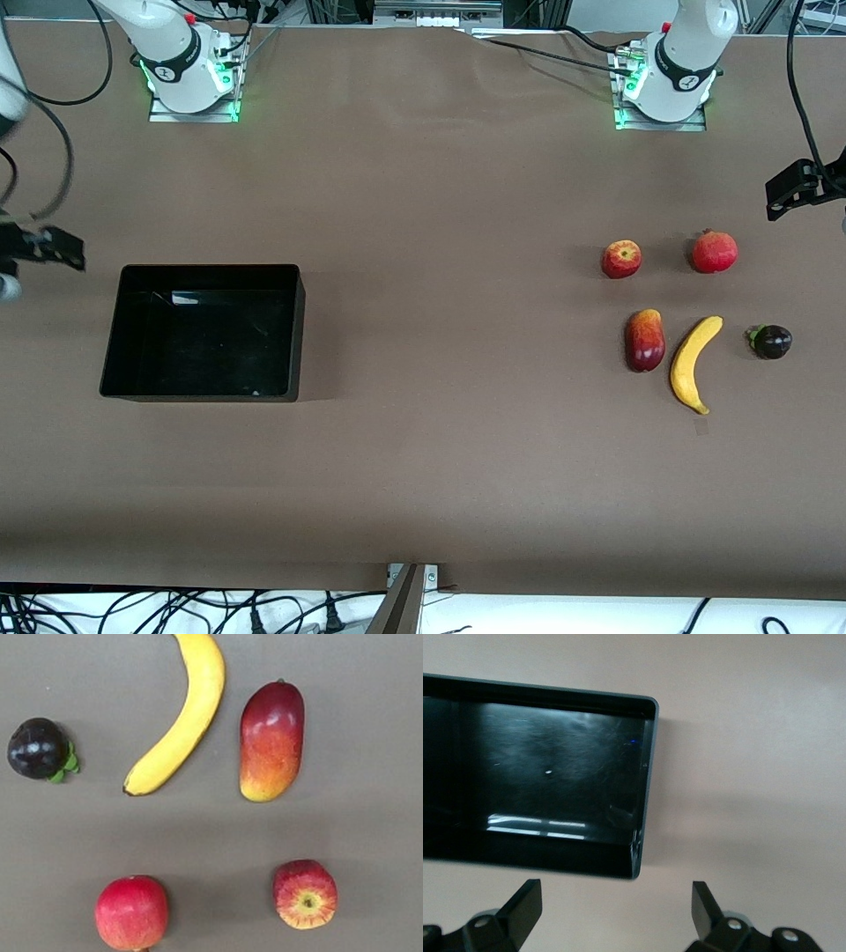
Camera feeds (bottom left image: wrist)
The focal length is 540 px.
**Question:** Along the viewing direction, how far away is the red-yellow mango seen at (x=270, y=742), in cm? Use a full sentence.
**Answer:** In this image, the depth of the red-yellow mango seen at (x=270, y=742) is roughly 51.3 centimeters.

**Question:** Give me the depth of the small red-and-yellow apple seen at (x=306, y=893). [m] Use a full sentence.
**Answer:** The small red-and-yellow apple seen at (x=306, y=893) appears at a camera distance of 0.532 meters.

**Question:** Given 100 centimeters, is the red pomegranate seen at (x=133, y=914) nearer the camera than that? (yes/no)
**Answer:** yes

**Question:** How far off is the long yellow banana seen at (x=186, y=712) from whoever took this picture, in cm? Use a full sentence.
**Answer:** Seen from the camera, the long yellow banana seen at (x=186, y=712) lies at a depth of 53.2 centimeters.

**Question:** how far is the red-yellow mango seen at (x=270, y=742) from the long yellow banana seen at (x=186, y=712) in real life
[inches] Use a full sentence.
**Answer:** The long yellow banana seen at (x=186, y=712) and the red-yellow mango seen at (x=270, y=742) sit about 3.5 inches from each other.

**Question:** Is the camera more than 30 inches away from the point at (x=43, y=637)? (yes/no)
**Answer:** no

